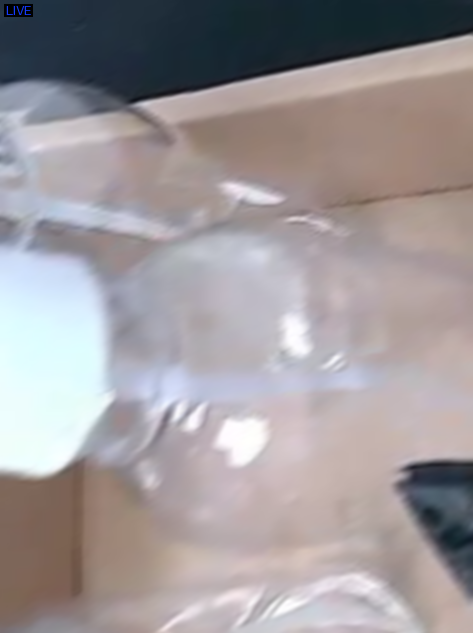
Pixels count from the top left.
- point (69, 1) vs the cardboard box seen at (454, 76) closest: the cardboard box seen at (454, 76)
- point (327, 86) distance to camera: 6.9 inches
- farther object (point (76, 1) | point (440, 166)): point (76, 1)
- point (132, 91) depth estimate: 10.1 inches
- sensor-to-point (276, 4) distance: 9.4 inches
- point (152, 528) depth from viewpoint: 9.5 inches
